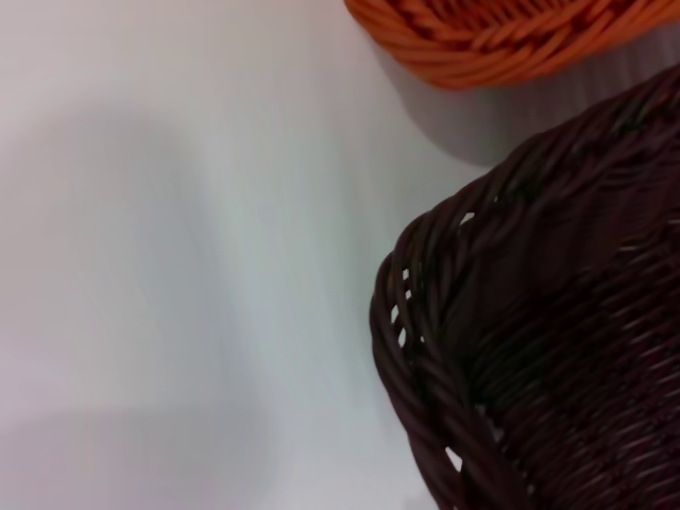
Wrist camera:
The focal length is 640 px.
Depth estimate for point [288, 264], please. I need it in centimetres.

The distance between the lens and point [288, 264] is 24.6 centimetres.

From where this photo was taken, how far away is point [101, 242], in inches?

The camera is separated from point [101, 242] by 9.6 inches.

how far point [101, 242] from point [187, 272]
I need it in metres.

The estimated distance from point [187, 272] to point [101, 242] is 0.034 metres.

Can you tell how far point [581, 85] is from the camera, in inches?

The z-distance from the camera to point [581, 85] is 9.8 inches.

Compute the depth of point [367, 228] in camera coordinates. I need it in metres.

Relative to the camera, point [367, 228] sits at a depth of 0.245 metres.

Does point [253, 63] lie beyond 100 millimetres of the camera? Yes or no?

Yes

